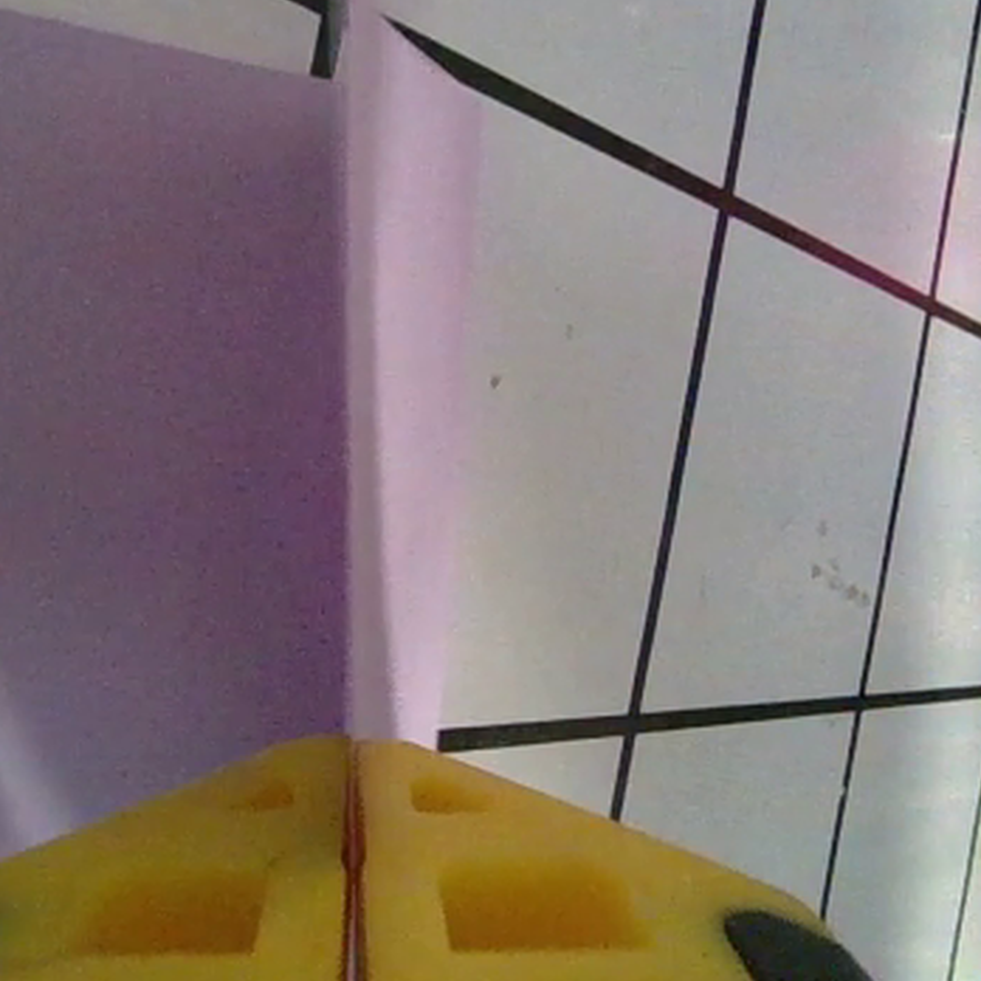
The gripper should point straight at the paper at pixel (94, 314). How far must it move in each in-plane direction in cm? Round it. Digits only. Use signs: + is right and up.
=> [-3, 2]
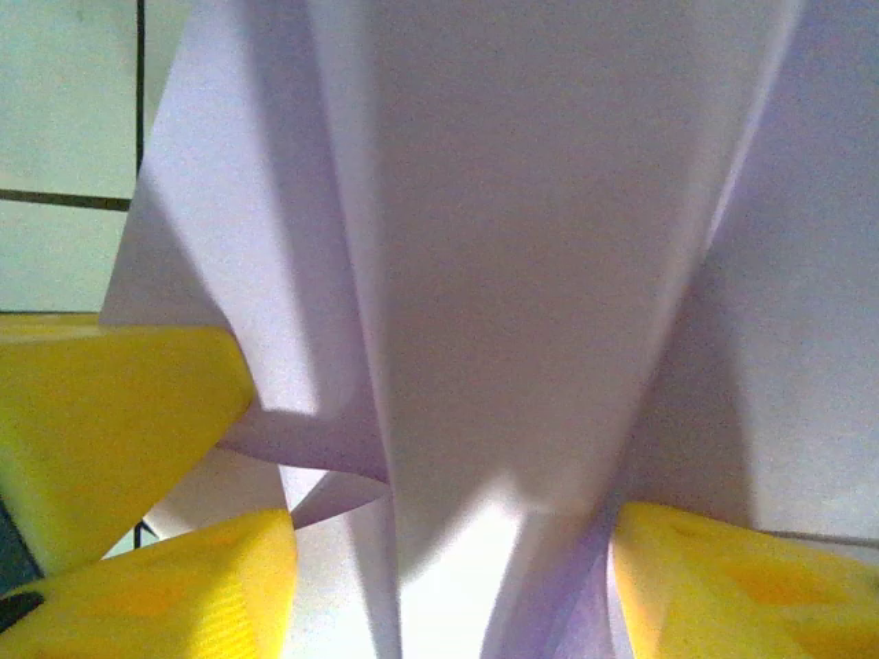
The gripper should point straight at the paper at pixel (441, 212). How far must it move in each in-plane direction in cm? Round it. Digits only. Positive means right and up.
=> [0, 5]
